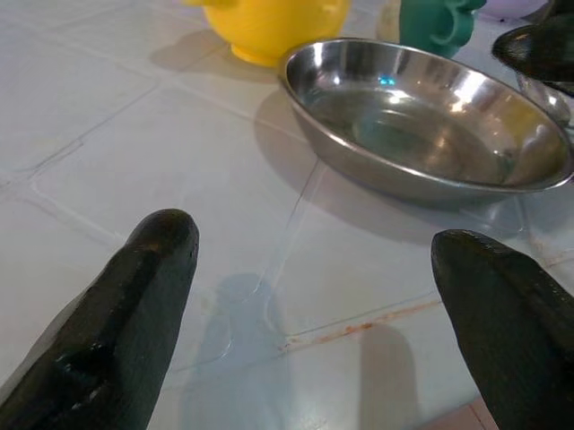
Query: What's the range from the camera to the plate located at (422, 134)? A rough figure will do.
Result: 23 centimeters
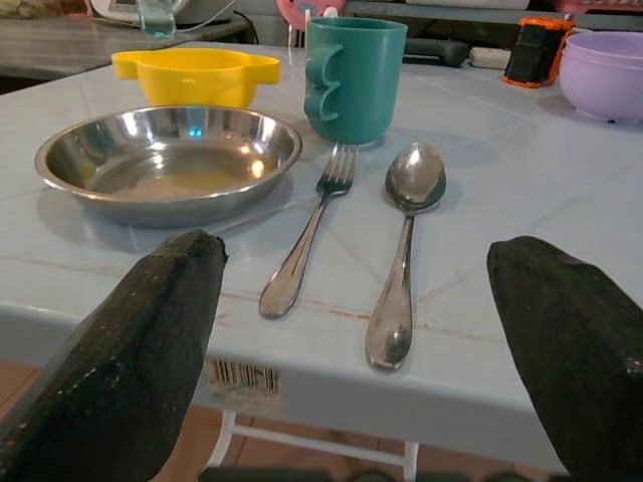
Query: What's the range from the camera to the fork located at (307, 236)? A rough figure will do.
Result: 23 centimeters
